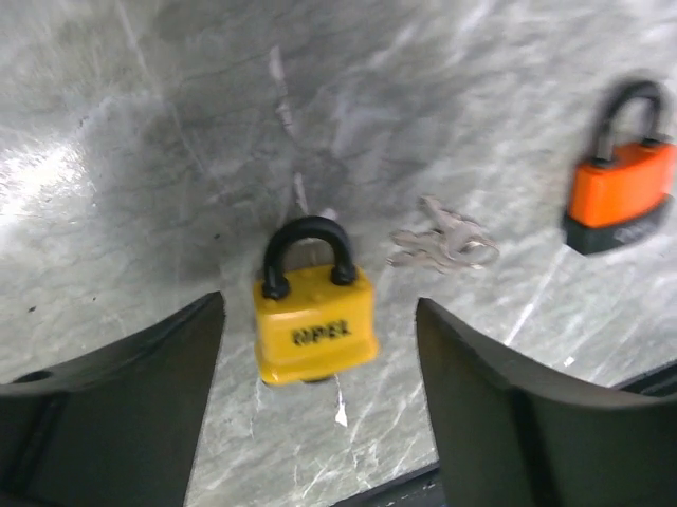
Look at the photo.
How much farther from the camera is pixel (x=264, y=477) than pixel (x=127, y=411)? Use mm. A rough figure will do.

approximately 176 millimeters

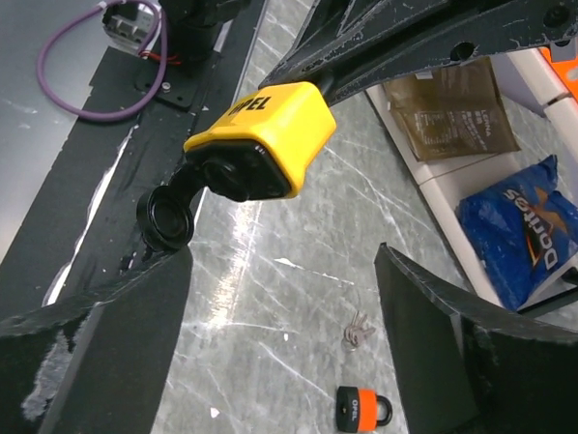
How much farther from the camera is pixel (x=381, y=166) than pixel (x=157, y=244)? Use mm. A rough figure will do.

approximately 460 millimeters

